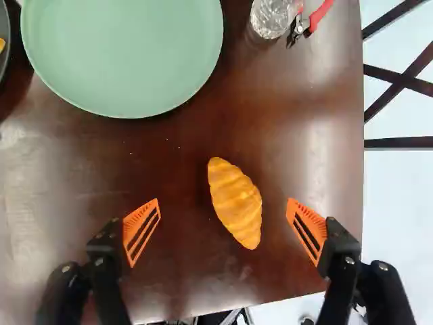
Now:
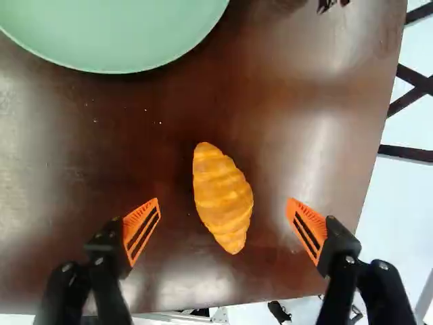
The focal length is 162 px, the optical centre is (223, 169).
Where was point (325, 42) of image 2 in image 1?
[297, 67]
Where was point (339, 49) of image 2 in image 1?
[311, 70]
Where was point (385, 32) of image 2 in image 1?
[347, 49]
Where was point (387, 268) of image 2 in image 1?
on the gripper
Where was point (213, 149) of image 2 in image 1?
[222, 162]
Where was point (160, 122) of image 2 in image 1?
[178, 150]
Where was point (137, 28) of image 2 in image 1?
[156, 83]
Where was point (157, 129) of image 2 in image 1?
[176, 156]
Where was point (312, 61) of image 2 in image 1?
[290, 83]
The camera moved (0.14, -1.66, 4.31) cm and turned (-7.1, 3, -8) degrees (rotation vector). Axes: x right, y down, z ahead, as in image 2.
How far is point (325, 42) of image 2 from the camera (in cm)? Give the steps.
In image 1: (297, 67)
Lens distortion: small
Corrected for the turn = (297, 67) rotated by (7.1, -3, 8) degrees = (308, 52)
Shift in x = 308 - 325 = -17 px
Pixels from centre = 308 - 223 = 85 px
Depth = (focal length * move right - pixels from centre * move ahead) / shift = (162 * 0.14 - 85 * 4.31) / (-17) = (22.68 - 366.35) / (-17) = -343.67 / (-17) = 20.2 cm
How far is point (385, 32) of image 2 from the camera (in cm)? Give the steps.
In image 1: (347, 49)
Lens distortion: too large to triangulate
Estimated depth ≈ 21.0 cm
